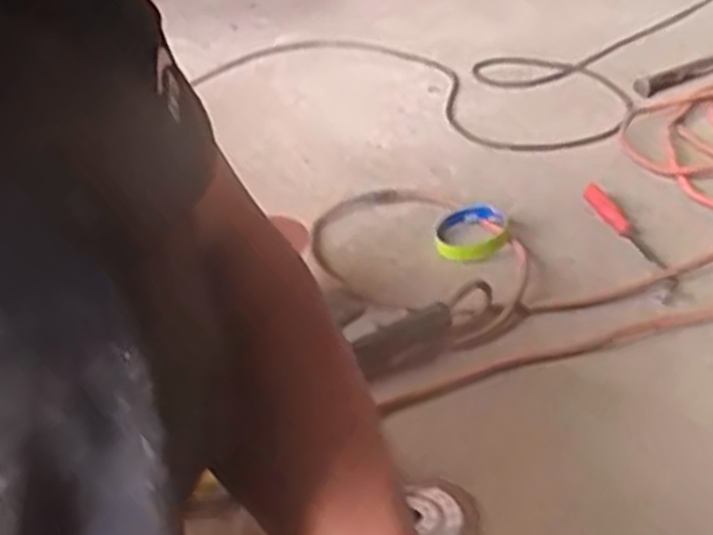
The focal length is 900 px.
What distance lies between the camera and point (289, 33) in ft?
5.330

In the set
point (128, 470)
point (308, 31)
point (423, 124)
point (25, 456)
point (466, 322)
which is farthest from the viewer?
point (308, 31)

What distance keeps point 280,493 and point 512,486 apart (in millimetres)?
348

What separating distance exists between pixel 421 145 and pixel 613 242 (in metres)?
0.330

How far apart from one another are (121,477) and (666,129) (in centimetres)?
101.4

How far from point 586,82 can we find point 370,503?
1.051 metres

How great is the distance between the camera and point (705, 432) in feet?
2.401

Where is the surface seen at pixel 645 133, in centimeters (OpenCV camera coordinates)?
(36.9, -17.1, 114.9)

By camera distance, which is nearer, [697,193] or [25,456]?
[25,456]

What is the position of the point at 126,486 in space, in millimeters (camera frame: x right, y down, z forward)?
(-71, 67, 275)

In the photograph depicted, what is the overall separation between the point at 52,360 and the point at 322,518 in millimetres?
188

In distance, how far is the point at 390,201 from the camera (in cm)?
107.4

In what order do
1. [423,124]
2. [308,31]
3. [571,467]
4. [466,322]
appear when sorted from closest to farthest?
1. [571,467]
2. [466,322]
3. [423,124]
4. [308,31]

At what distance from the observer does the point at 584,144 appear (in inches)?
46.94

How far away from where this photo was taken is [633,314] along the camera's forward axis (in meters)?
0.869

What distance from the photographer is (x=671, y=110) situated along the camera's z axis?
1.197m

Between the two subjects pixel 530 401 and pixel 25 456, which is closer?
pixel 25 456

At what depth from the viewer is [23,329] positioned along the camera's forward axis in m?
0.222

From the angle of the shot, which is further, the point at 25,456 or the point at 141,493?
the point at 141,493

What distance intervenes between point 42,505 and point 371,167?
3.015 feet

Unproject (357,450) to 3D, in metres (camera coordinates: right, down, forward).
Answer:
(0.001, 0.082, 0.401)

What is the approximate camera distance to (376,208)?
1079mm

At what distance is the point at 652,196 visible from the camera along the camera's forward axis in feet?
3.401
